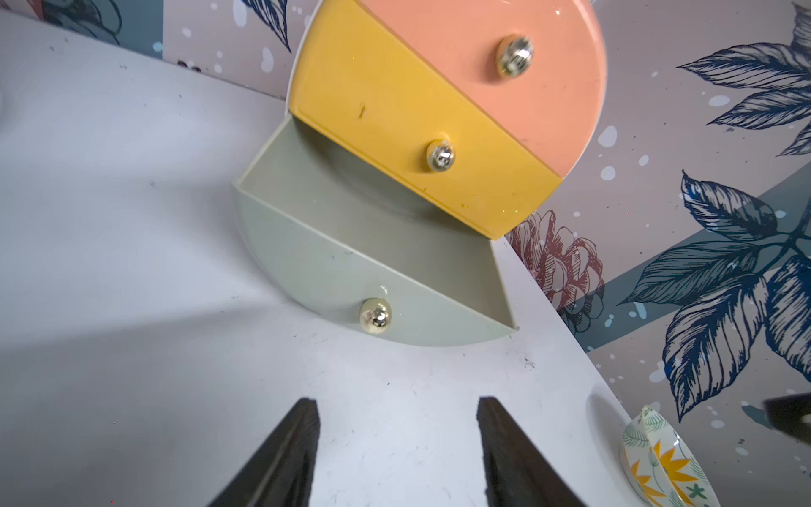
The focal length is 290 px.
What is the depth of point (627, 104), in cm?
49.6
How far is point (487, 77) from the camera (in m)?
0.198
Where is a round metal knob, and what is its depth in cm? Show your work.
Location: (513, 53)
Opposite edges: (496, 52), (531, 59)
Apparent size = sqrt((531 - 496)**2 + (59 - 52)**2) = 36 px
Real size ~ 2.2 cm
Distance from the camera = focal length * real size / apparent size = 290 * 2.2 / 36 = 17.7 cm
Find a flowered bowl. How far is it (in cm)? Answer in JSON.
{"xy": [646, 440], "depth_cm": 33.2}
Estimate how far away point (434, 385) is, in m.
0.267
